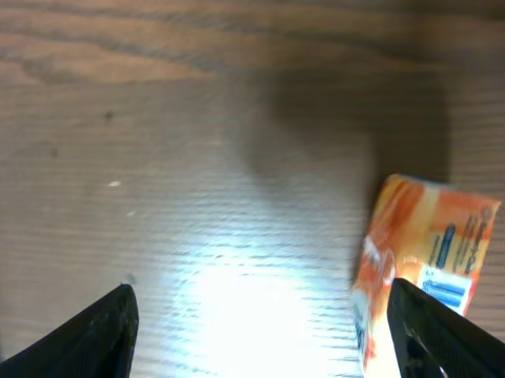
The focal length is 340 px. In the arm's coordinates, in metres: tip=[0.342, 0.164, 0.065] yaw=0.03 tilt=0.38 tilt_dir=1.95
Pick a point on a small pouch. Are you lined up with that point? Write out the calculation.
Small pouch: at (429, 263)
Spot straight below the gripper: (278, 246)
Gap right in the image ≈ 0.053 m
Gap up in the image ≈ 0.009 m (as if seen from straight overhead; perspective puts the point's pixel below the landing spot)
Image right, in the arm's axes = (cos(yaw), sin(yaw)) = (cos(0.03), sin(0.03)) = (1.000, 0.030)
Image up, in the arm's axes = (-sin(yaw), cos(yaw)) = (-0.030, 1.000)
Move = gap right × image right + gap up × image up = 0.053 × (1.000, 0.030) + 0.009 × (-0.030, 1.000) = (0.053, 0.011) m
Target = tip + move = (0.342, 0.164) + (0.053, 0.011) = (0.395, 0.175) m
Length of the move = √(0.053² + 0.011²) = 0.054 m
Lined up (within 0.02 m)? 0.054 ≥ 0.02, so no
